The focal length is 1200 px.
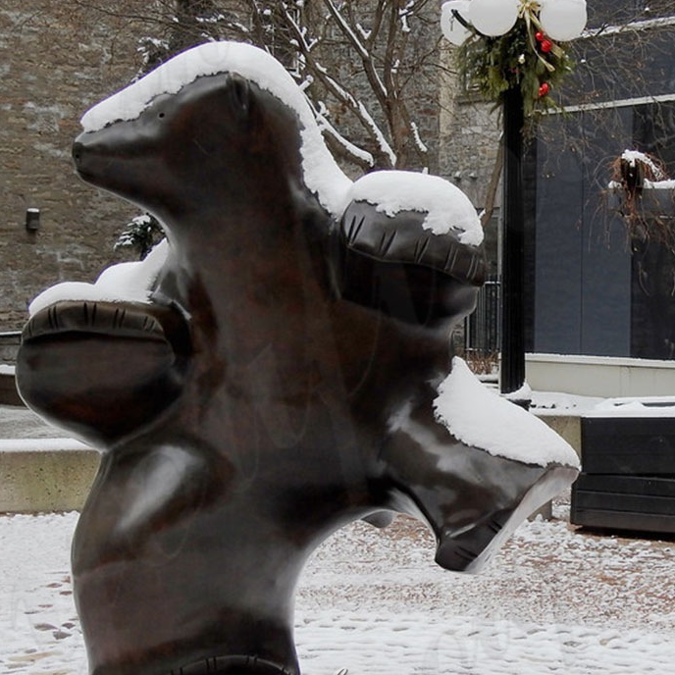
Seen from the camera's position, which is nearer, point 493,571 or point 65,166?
point 493,571

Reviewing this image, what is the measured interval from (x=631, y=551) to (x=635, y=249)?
27.1 ft

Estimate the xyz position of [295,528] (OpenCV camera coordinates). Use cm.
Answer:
(-11, 49, 309)

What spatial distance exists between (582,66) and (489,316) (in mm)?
5314

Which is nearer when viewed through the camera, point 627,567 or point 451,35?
point 627,567

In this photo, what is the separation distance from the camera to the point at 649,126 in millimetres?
14812

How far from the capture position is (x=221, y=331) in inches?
121

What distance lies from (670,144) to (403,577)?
997cm

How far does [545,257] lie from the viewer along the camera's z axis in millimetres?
15620

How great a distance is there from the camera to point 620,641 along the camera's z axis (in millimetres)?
4805

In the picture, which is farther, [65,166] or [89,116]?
[65,166]

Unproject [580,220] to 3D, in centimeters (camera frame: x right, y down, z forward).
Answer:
(305, -147, 1515)

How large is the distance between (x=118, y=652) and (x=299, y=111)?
143cm

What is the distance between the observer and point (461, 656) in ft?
14.7

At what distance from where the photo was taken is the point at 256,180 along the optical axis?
119 inches

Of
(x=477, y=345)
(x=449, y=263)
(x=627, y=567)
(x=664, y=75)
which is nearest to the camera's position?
(x=449, y=263)

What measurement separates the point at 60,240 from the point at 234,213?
17032mm

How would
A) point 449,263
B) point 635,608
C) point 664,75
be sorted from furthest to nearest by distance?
point 664,75 → point 635,608 → point 449,263

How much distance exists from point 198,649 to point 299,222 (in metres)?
1.10

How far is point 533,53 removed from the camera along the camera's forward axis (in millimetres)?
8936

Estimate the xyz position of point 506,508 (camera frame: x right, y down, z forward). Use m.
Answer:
(0.40, 0.41, 2.86)

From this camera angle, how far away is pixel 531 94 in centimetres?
895

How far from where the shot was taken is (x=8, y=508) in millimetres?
7307
